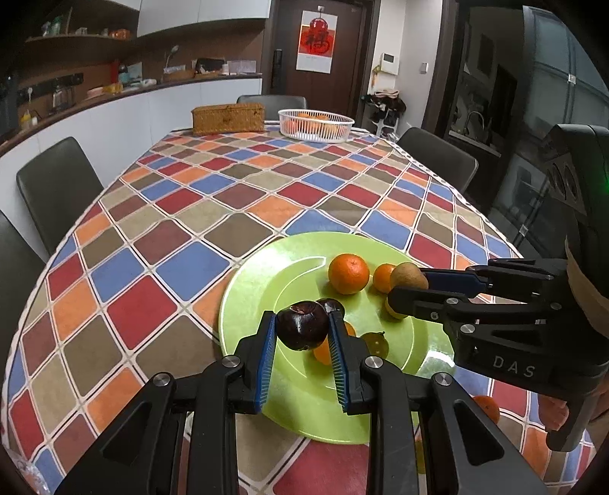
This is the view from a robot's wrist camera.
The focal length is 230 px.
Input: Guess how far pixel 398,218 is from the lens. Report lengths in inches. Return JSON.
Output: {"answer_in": 14.3}
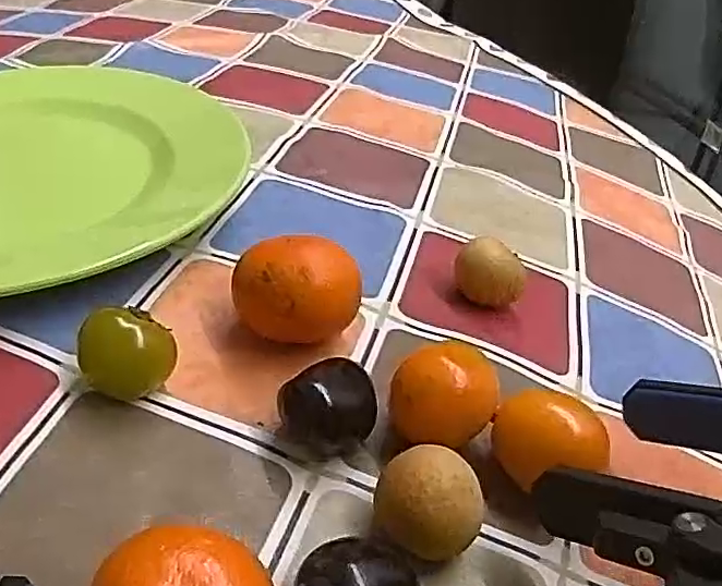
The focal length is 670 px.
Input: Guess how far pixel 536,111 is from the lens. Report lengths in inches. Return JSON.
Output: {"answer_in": 19.0}
